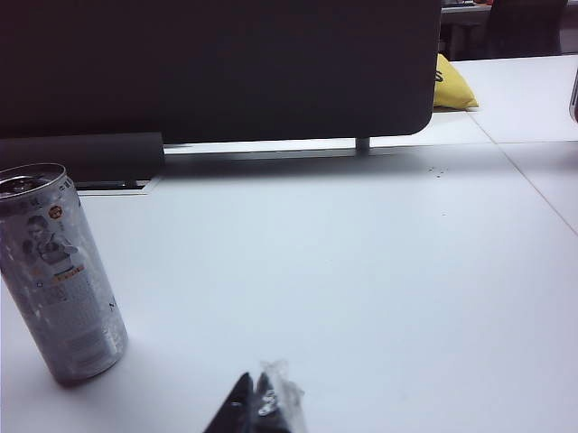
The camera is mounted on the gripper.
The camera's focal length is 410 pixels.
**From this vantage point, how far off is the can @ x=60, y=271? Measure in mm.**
252 millimeters

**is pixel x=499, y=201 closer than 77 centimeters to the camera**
Yes

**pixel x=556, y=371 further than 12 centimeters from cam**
Yes

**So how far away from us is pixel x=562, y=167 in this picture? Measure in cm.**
54.5 centimeters

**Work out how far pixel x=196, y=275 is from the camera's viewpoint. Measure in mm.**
393 millimeters

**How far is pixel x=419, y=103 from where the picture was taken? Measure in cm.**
59.2 centimeters

